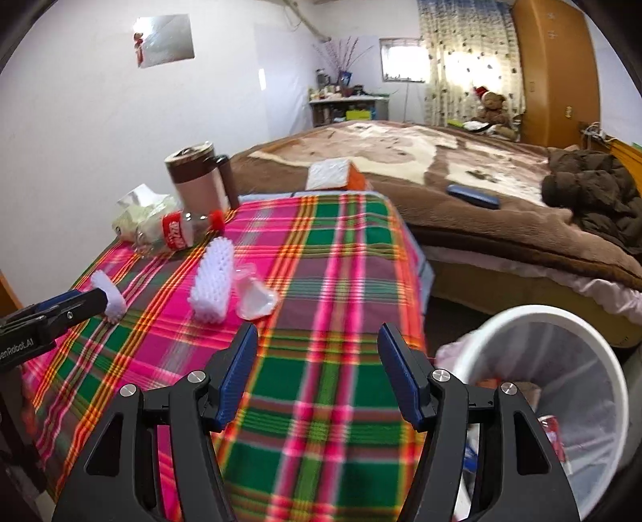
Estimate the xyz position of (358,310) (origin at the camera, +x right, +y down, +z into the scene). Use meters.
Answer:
(0.039, 0.038, 0.214)

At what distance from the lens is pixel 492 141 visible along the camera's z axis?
3.660 ft

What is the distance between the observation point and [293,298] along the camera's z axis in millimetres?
236

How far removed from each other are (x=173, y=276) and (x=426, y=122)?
101.21 inches

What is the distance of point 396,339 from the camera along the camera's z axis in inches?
3.85

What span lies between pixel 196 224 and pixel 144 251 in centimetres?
10.5

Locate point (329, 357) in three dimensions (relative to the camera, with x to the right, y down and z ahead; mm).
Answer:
(11, 69, 182)

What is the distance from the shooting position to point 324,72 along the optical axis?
204.2 cm

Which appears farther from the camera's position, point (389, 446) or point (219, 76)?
point (219, 76)

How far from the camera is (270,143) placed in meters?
0.992

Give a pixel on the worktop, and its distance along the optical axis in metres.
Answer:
(329, 281), 0.248 metres

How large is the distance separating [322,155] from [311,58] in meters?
2.015

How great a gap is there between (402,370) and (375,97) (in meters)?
2.474

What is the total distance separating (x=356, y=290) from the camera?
0.234 metres

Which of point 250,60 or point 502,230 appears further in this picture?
point 250,60

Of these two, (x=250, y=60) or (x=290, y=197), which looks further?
(x=250, y=60)

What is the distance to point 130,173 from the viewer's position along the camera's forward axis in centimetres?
97.0

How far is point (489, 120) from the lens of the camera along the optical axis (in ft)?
5.016
